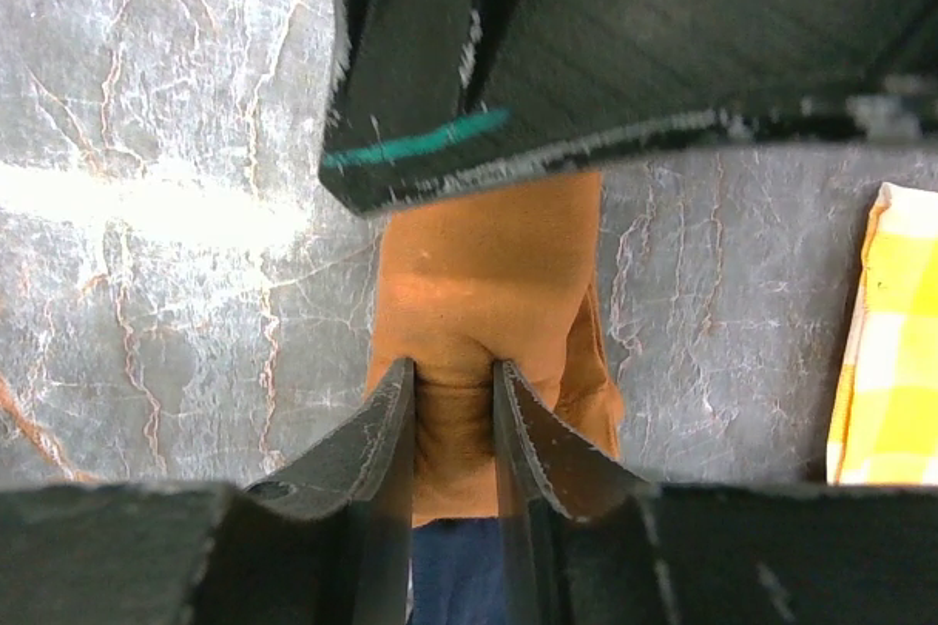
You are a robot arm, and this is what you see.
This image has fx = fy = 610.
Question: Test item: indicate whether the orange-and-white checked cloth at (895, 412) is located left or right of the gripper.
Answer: right

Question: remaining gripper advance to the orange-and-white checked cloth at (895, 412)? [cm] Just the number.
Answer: 1.9

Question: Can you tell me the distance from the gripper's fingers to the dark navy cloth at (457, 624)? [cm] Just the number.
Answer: 7.1

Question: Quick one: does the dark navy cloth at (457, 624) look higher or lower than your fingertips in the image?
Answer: lower

